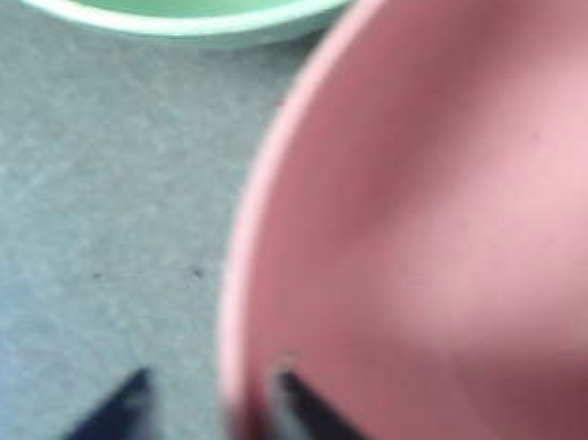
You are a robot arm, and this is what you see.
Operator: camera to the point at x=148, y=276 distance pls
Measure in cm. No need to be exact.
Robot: 21
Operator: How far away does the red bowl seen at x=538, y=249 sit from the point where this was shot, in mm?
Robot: 183
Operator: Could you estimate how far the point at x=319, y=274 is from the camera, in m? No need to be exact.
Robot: 0.15
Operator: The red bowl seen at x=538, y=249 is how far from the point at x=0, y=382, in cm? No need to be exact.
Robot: 14
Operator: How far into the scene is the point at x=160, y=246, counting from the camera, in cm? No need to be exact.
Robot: 21
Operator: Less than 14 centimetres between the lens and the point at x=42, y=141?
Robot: nope
